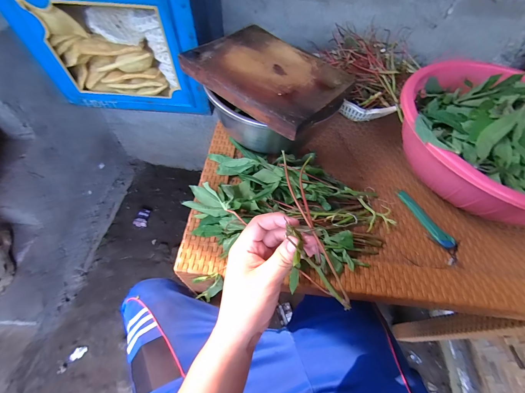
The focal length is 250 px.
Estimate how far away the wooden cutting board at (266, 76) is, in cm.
51.9
